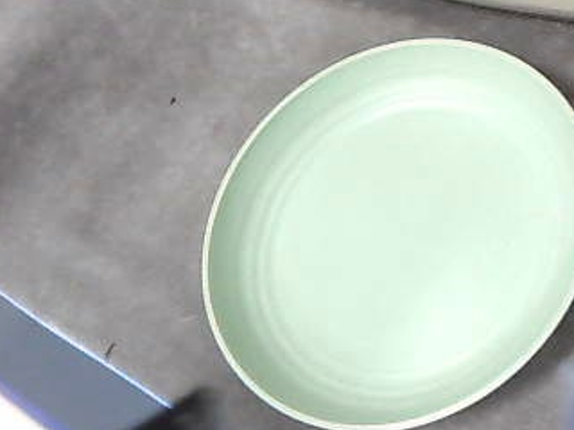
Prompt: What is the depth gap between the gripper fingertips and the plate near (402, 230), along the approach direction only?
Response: 10.0 inches along the approach axis.

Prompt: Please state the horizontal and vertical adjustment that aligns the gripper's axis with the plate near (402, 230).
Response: You'd move 0.1 inches to the right and 2.4 inches down.

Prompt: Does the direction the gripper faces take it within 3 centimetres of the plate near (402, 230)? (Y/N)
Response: N

